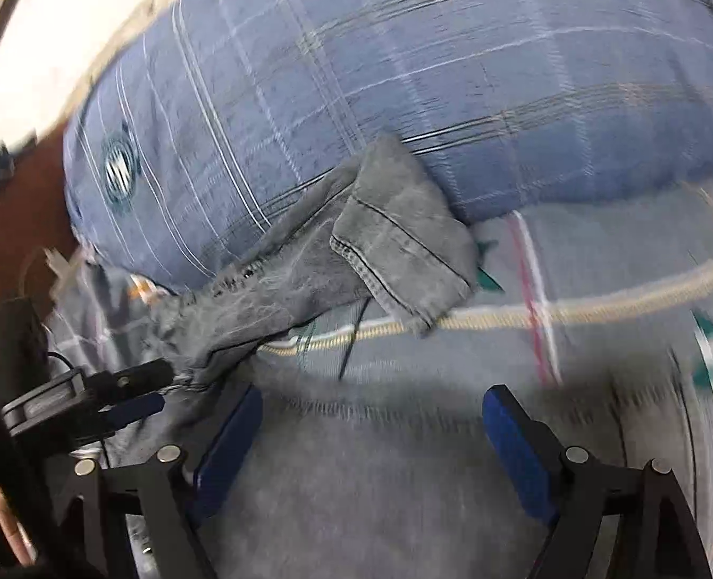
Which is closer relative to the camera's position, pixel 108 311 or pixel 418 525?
pixel 418 525

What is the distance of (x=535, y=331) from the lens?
0.220 m

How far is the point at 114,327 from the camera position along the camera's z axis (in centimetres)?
48.2

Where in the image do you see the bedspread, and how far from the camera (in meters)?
[630, 305], 0.187 meters

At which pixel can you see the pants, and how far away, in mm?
[391, 220], 308 mm

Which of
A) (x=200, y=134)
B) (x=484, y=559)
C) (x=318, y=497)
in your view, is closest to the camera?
(x=484, y=559)

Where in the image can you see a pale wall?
(72, 13)

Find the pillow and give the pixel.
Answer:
[470, 56]

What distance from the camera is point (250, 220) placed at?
17.00 inches

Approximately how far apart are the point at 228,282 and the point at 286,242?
133mm

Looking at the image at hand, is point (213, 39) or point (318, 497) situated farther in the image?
point (213, 39)

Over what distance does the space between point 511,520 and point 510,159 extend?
328 millimetres

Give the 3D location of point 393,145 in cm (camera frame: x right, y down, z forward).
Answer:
(3.8, -15.3, 32.2)

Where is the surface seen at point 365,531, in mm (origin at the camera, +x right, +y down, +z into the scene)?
(4, 146, 158)

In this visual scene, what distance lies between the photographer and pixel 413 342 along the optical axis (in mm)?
271

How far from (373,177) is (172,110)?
0.323 metres

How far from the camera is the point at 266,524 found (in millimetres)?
190

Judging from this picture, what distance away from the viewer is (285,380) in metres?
0.291

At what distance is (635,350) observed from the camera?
16.6 centimetres

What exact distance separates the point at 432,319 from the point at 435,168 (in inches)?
6.74

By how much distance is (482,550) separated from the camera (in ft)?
0.419
